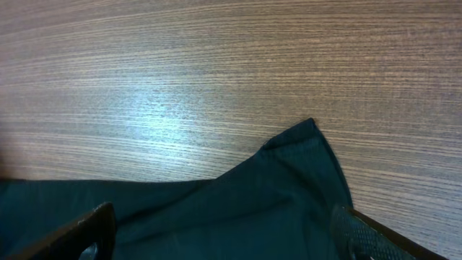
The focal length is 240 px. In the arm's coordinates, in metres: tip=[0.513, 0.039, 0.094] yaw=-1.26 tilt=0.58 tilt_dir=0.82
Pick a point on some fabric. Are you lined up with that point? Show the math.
Fabric: pixel (253, 214)
Spot straight below the gripper: (266, 180)
Error right in the image ≈ -0.012 m
Error up in the image ≈ -0.030 m
Image right, in the arm's axes = (cos(yaw), sin(yaw)) = (cos(-1.26), sin(-1.26)) = (0.306, -0.952)
Image up, in the arm's axes = (-sin(yaw), cos(yaw)) = (0.952, 0.306)
Move = error right × image right + error up × image up = -0.012 × (0.306, -0.952) + (-0.030) × (0.952, 0.306) = (-0.032, 0.002) m
New position = tip + move = (0.513, 0.039) + (-0.032, 0.002) = (0.481, 0.041) m
Distance to move = √((-0.032)² + 0.002²) = 0.032 m
Lined up (within 0.02 m)? 0.032 ≥ 0.02, so no
